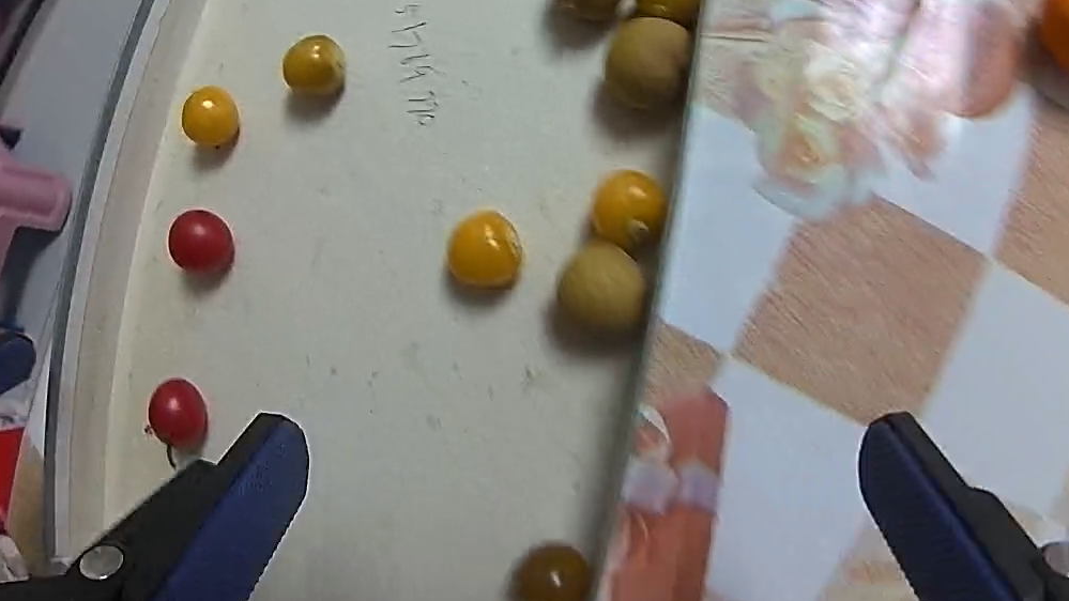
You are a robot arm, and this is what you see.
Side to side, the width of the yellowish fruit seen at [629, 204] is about 21 millimeters.
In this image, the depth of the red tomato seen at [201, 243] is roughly 198 millimeters.
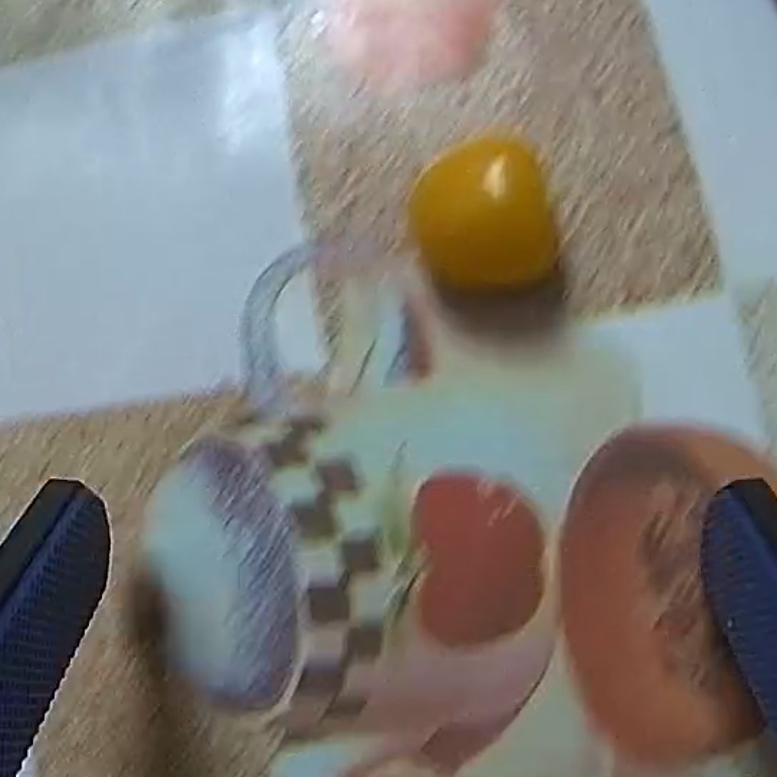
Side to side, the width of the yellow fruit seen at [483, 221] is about 20 millimeters.
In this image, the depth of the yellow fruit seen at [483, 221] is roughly 120 millimeters.
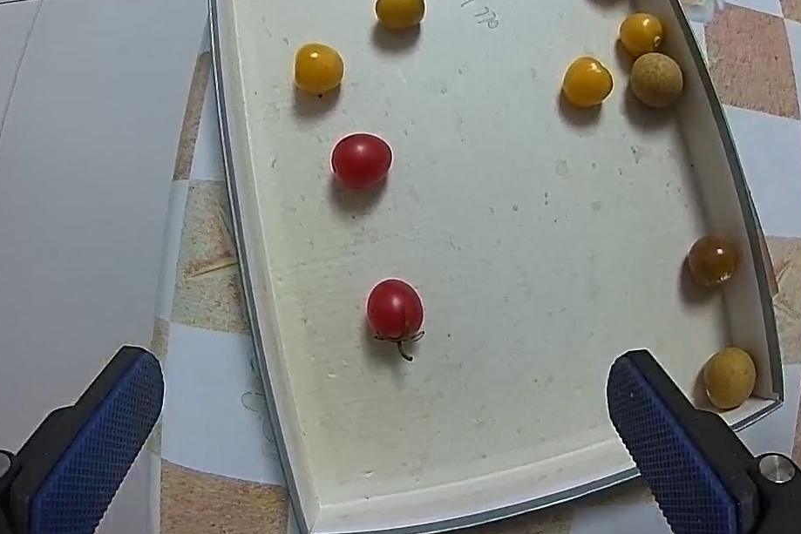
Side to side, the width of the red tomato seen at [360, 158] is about 24 millimeters.
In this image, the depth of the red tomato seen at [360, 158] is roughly 211 millimeters.
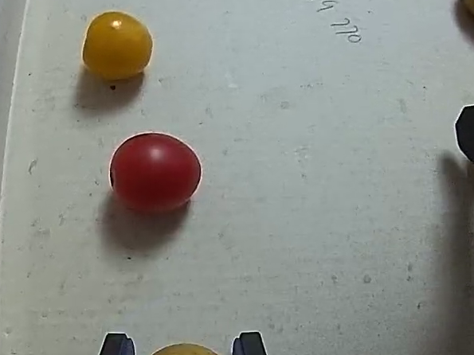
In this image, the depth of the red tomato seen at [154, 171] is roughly 125 millimeters.
